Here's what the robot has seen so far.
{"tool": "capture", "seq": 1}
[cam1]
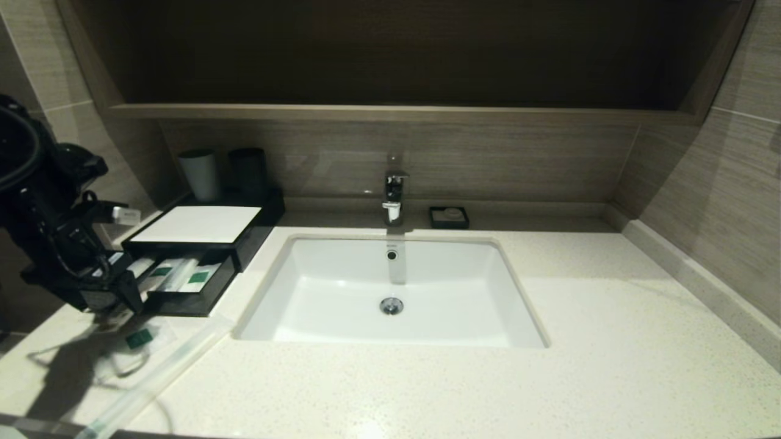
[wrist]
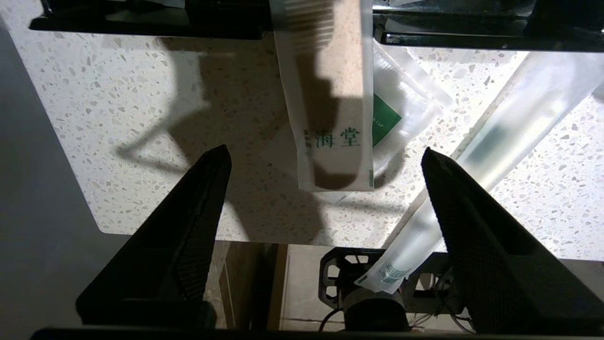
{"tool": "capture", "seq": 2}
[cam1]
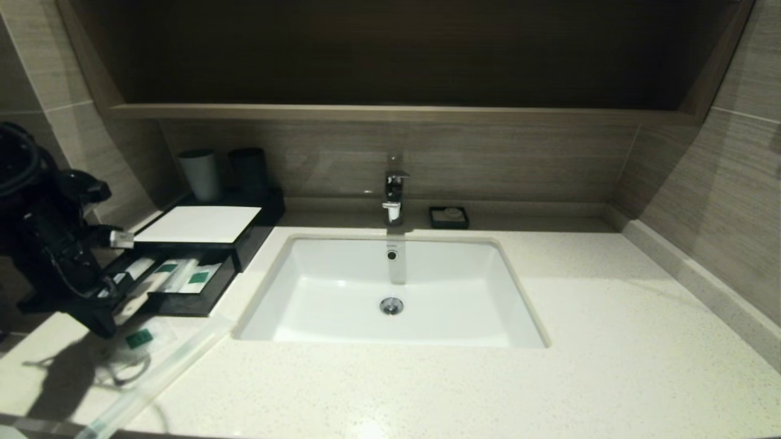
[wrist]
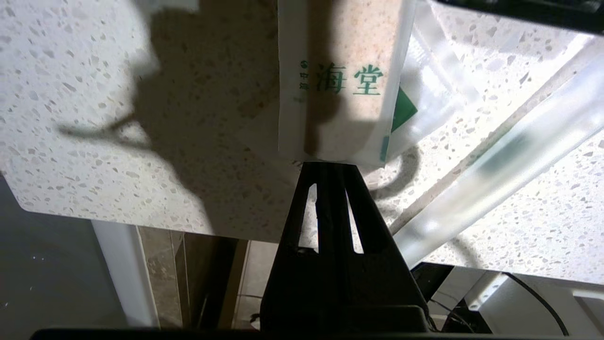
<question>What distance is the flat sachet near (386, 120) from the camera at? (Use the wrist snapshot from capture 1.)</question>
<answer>The flat sachet near (386, 120) sits about 17.4 cm away.</answer>
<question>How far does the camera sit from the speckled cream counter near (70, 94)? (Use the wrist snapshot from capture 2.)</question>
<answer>Depth: 14.6 cm.</answer>
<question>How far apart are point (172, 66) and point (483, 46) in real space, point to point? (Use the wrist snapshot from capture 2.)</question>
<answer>Straight line: 13.5 cm.</answer>
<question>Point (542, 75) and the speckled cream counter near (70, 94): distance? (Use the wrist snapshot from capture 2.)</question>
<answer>approx 21.9 cm</answer>
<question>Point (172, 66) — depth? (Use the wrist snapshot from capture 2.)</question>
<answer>Maybe 13.7 cm.</answer>
